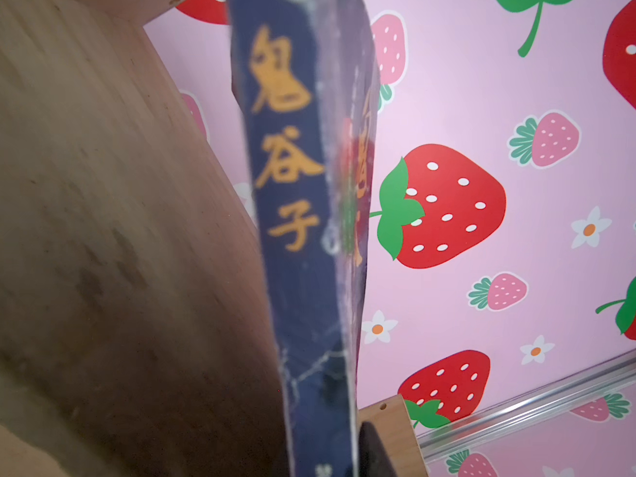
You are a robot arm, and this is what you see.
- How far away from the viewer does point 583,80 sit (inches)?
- 15 in
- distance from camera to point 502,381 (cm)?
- 57 cm
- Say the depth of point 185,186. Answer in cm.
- 19 cm
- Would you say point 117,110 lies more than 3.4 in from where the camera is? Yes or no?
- yes
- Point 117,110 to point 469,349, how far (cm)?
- 57 cm
